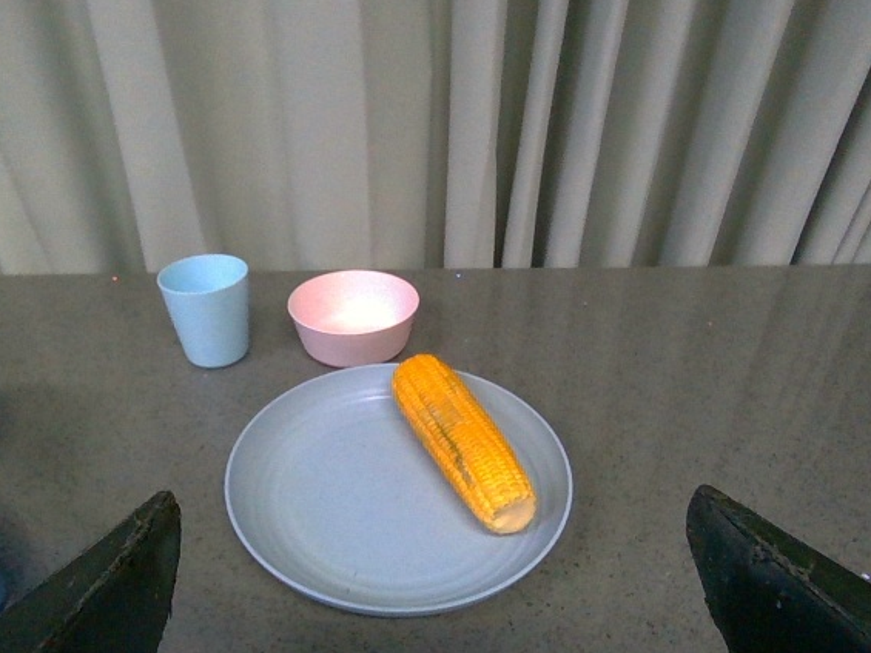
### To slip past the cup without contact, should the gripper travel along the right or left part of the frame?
Right.

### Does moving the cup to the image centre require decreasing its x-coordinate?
No.

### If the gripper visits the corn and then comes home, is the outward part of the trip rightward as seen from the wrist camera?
Yes.

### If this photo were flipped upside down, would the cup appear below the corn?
Yes.

